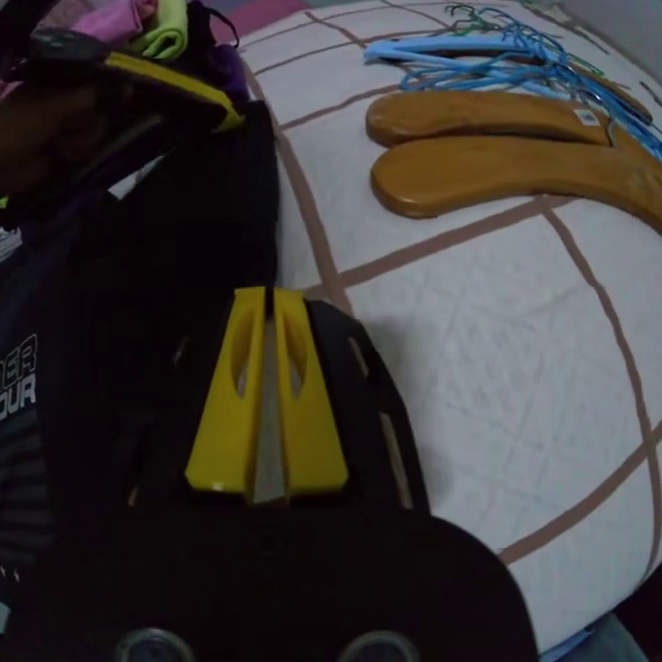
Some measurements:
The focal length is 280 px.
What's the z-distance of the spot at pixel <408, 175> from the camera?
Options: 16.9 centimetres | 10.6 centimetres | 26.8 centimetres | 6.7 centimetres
26.8 centimetres
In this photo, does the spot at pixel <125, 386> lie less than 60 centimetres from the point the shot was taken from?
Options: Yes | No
Yes
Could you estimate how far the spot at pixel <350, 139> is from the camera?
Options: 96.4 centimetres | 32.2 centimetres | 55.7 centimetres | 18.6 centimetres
32.2 centimetres
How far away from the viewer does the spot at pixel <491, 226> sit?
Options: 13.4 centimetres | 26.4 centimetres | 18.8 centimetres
26.4 centimetres
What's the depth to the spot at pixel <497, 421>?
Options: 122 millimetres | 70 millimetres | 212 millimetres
212 millimetres
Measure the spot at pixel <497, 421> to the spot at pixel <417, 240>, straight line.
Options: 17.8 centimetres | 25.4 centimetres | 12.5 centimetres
17.8 centimetres
